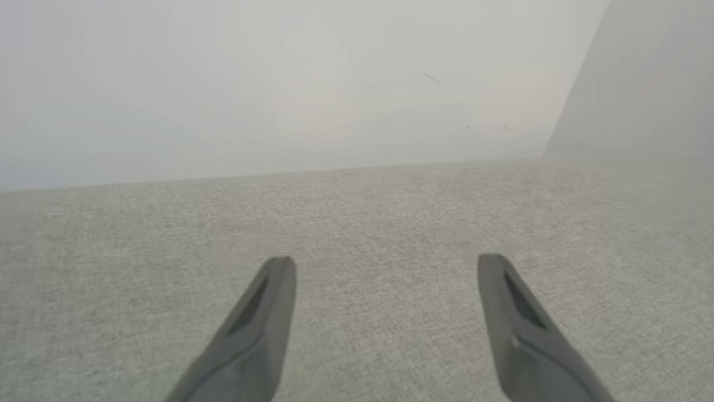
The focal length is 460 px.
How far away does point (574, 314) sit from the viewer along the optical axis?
0.194 metres

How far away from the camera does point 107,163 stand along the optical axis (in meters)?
0.410

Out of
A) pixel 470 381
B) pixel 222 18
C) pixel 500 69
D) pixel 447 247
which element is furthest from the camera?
pixel 500 69

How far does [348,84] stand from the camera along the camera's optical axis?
474 mm

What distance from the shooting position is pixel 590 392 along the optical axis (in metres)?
0.061

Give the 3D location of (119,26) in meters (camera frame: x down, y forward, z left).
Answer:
(-0.132, 0.356, 0.179)

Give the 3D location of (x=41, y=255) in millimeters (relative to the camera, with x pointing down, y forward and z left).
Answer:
(21, 190, 125)

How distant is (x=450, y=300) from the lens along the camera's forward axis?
7.49 inches

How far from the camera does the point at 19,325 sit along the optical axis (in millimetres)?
161

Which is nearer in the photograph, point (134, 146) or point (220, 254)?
point (220, 254)

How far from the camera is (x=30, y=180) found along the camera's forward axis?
0.389 metres

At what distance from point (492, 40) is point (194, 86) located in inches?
13.21

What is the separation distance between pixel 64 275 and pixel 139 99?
0.816 feet

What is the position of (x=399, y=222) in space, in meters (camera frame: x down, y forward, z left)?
(0.011, 0.234, -0.021)

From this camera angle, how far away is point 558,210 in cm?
26.9

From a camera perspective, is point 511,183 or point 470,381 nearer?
point 470,381

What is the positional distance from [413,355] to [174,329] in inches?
3.32

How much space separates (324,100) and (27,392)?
1.220 feet

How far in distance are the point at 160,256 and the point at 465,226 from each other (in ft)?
0.472

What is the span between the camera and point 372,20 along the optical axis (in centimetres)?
44.6

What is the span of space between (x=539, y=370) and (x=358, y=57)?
0.432 m

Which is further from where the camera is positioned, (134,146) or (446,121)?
(446,121)

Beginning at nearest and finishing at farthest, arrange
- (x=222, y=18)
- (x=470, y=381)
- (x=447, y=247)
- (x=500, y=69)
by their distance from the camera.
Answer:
(x=470, y=381) → (x=447, y=247) → (x=222, y=18) → (x=500, y=69)
